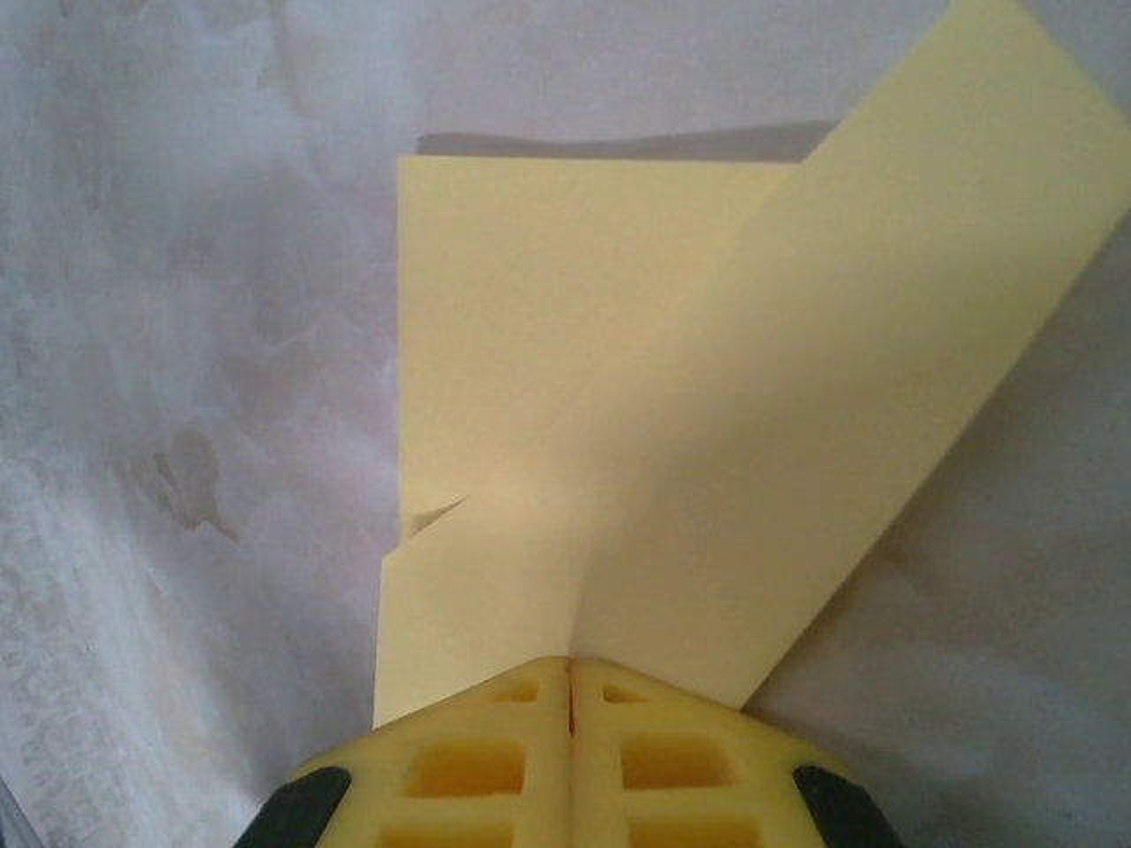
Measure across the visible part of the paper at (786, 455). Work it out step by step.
Physical size ≈ 3.1 cm
Edges: (656, 322), (872, 543)
Size in pixels = √((872 - 656)² + (543 - 322)²) = 309 px
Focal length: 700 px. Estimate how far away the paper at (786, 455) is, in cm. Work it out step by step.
Depth = focal length · physical size / size in pixels = 700 · 3.1 / 309 = 7.0 cm
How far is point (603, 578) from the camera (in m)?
0.086
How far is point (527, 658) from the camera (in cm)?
9.7
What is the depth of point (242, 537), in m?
0.155
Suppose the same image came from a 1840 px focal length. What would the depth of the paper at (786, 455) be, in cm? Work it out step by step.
Depth = focal length · physical size / size in pixels = 1840 · 3.1 / 309 = 18.5 cm
